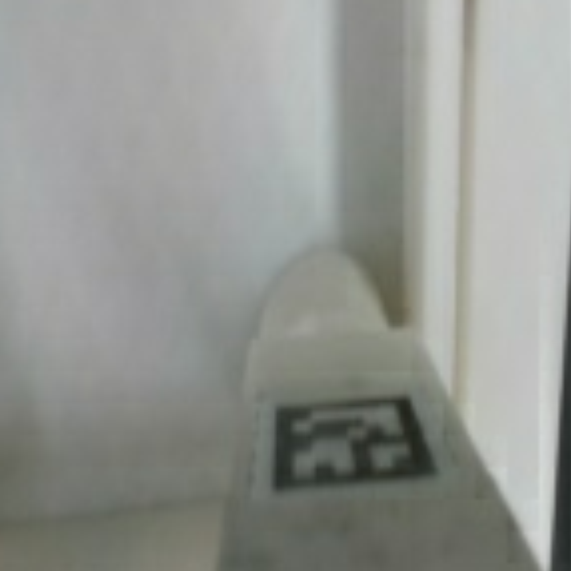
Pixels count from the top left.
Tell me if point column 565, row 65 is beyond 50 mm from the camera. Yes
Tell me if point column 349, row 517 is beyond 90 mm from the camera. No
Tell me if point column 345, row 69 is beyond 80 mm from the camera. Yes
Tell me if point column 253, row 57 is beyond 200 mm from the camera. No
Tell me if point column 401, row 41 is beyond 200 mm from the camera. No
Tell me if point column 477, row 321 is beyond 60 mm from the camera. Yes
